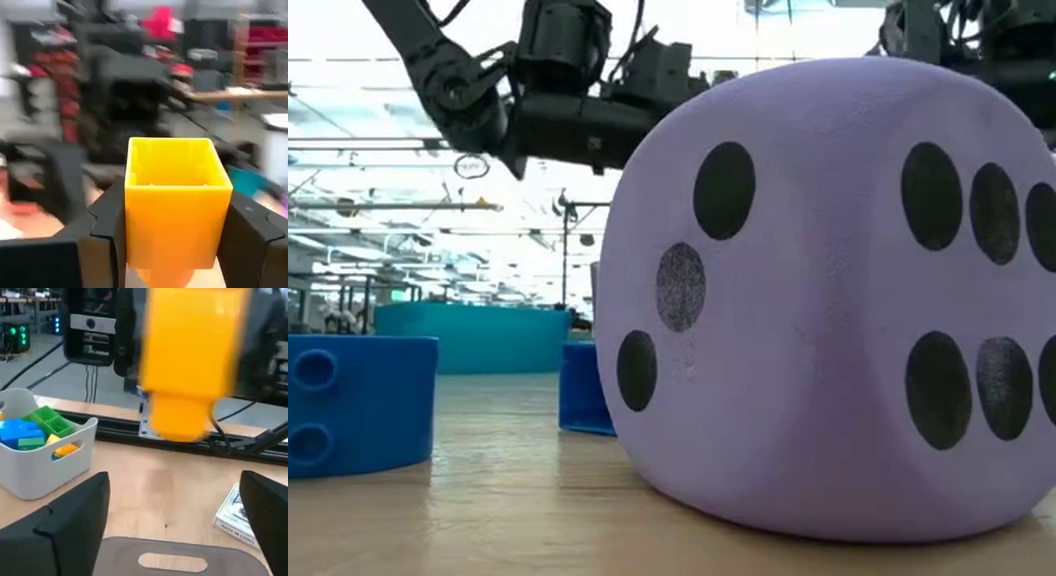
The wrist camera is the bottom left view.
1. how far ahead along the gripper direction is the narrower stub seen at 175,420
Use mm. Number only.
9
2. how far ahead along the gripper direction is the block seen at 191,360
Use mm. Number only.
8
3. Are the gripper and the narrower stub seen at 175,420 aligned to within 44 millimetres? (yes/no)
yes
